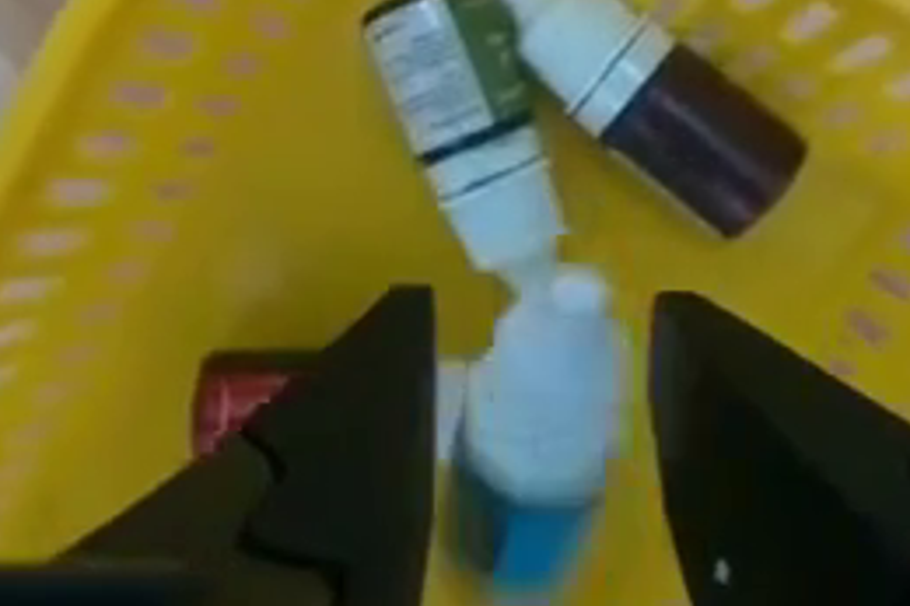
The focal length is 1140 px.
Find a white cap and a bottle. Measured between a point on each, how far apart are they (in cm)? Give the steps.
White cap: at (589, 47), depth ≈ 15.7 cm
Bottle: at (642, 89), depth ≈ 15.7 cm
Gap across the image ≈ 0.9 cm
Depth gap = 15.7 − 15.7 = 0.0 cm
Total distance = √(gap across the image² + depth gap²) = √(0.9² + 0.0²) = 0.9 cm
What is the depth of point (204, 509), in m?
0.064
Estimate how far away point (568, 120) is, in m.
0.169
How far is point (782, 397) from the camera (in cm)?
8.1
